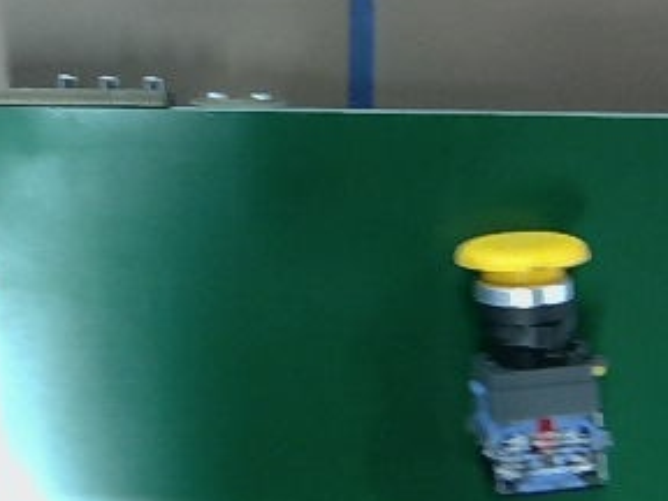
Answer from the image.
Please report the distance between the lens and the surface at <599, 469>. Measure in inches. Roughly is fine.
15 in
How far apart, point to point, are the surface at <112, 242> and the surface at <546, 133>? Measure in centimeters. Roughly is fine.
15 cm
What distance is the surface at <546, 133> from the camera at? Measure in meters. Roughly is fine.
0.36 m
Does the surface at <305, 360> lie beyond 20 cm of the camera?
yep
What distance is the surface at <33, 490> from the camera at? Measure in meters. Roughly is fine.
0.36 m
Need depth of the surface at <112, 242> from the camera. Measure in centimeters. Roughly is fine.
35 cm
